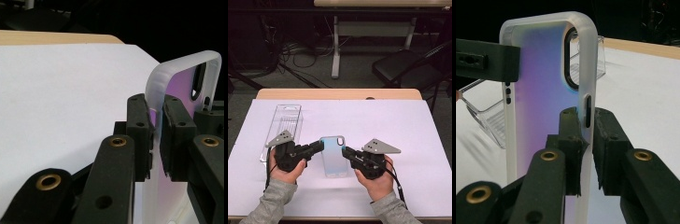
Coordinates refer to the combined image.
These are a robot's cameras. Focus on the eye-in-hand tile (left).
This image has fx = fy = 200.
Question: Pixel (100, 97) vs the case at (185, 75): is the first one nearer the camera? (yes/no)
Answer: no

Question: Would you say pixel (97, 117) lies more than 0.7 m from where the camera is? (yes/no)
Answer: no

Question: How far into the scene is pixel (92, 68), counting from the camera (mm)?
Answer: It's roughly 437 mm from the lens.

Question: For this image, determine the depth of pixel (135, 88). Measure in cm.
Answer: Maybe 43.5 cm.

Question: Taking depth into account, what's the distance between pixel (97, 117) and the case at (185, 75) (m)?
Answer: Somewhere around 0.204 m.

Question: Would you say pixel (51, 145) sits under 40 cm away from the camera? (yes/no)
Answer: yes

